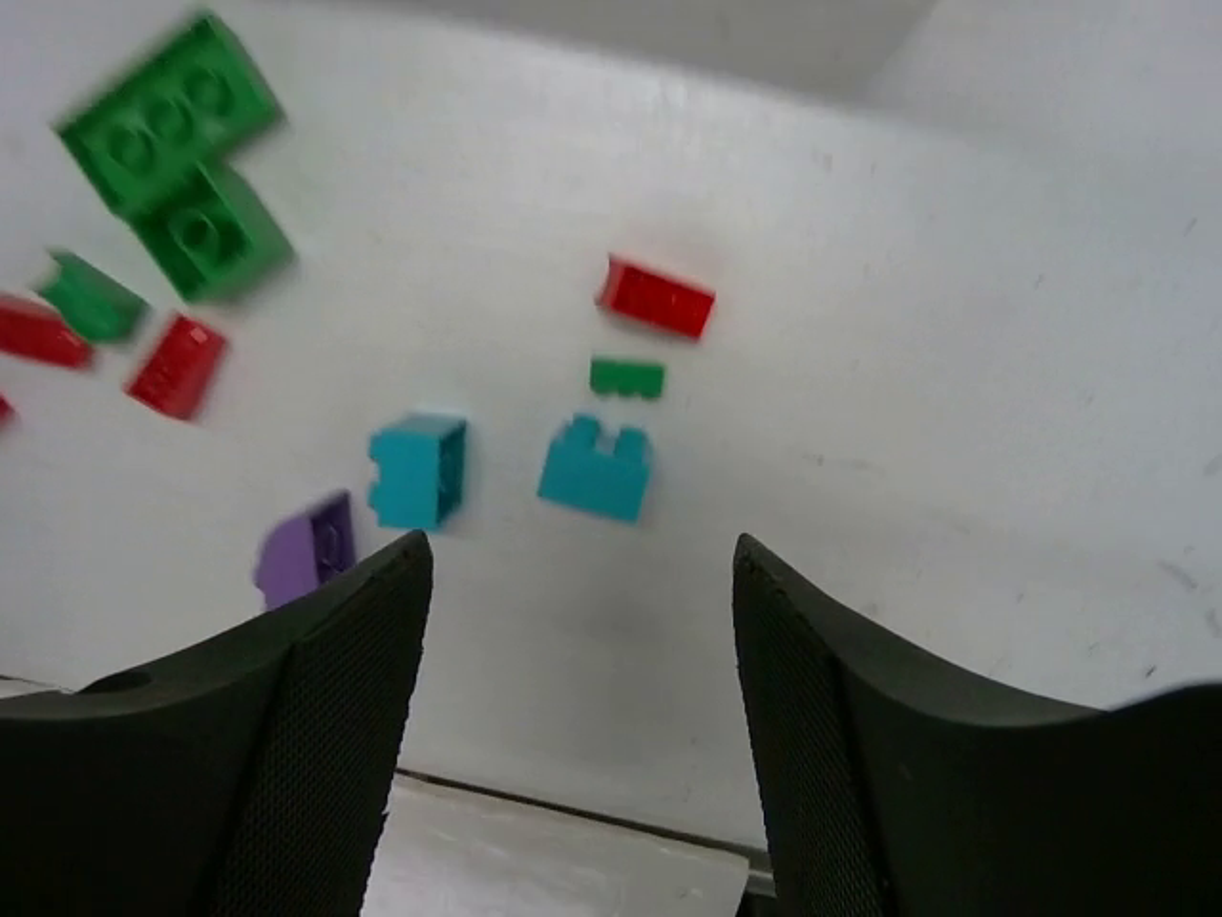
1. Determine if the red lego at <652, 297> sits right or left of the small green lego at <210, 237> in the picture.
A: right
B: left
A
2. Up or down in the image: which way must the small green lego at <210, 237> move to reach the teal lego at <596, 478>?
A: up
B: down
B
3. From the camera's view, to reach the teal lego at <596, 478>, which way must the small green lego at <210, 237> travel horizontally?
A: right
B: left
A
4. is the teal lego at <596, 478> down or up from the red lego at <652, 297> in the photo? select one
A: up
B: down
B
